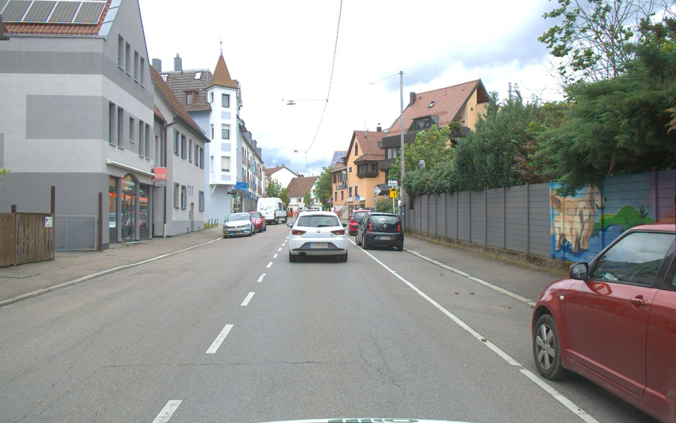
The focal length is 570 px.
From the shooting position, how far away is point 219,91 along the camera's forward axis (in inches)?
2227

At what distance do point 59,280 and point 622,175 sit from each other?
42.9 ft

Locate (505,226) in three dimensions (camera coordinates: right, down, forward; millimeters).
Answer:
(4922, 532, 17302)

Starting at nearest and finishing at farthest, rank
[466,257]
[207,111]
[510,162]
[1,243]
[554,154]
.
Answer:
[554,154] → [1,243] → [510,162] → [466,257] → [207,111]

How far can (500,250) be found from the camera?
17679mm

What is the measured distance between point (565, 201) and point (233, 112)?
47.9m

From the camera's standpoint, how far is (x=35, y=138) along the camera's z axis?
73.0 feet

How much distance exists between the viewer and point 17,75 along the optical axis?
2228 cm

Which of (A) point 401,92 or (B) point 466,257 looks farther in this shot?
(A) point 401,92

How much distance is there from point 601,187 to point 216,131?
161ft

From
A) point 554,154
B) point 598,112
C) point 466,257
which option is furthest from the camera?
point 466,257

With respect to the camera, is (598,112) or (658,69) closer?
(598,112)

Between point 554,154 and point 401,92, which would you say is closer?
point 554,154

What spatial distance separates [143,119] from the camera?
2797 centimetres

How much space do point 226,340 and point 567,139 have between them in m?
6.42

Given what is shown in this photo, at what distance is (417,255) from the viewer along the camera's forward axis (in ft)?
67.3

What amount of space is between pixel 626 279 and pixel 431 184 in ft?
71.5

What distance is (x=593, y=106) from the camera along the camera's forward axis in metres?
8.29

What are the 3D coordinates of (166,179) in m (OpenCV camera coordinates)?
(-9.20, -1.41, 29.56)

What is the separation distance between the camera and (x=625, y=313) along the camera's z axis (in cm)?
426

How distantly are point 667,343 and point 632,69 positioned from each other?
24.7 feet

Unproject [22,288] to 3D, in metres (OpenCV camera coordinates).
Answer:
(-6.83, 1.62, 12.09)

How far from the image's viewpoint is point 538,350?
6270mm
